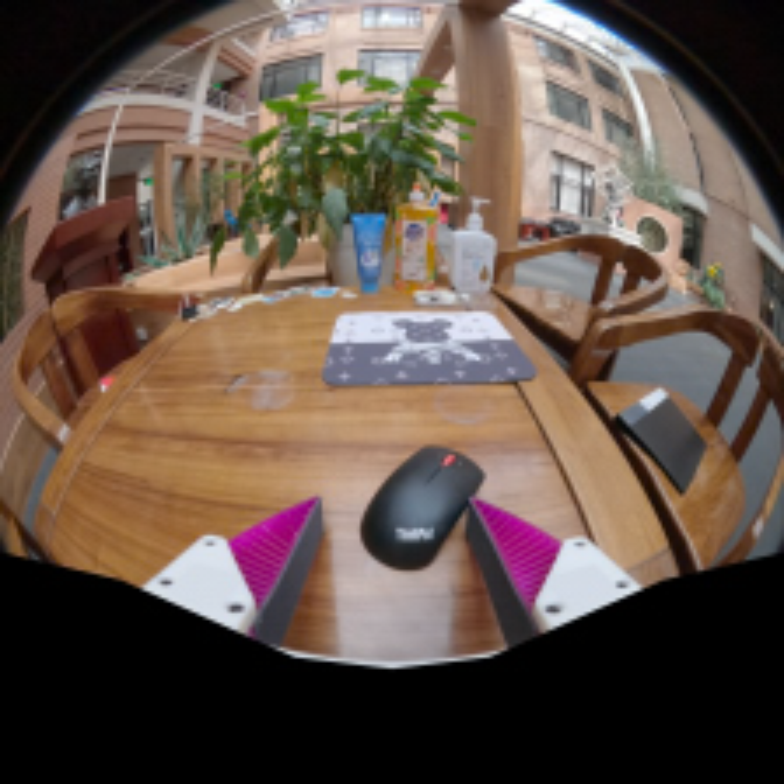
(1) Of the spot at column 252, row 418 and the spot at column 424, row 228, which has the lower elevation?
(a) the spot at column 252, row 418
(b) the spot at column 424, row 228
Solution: (a) the spot at column 252, row 418
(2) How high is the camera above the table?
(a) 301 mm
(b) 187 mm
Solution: (b) 187 mm
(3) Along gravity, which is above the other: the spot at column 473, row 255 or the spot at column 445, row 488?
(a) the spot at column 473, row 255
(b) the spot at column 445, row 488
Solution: (a) the spot at column 473, row 255
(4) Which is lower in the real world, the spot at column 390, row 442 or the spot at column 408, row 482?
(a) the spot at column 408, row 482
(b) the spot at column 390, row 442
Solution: (b) the spot at column 390, row 442
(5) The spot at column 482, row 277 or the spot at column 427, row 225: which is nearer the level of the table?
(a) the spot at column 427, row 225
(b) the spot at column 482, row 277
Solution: (b) the spot at column 482, row 277
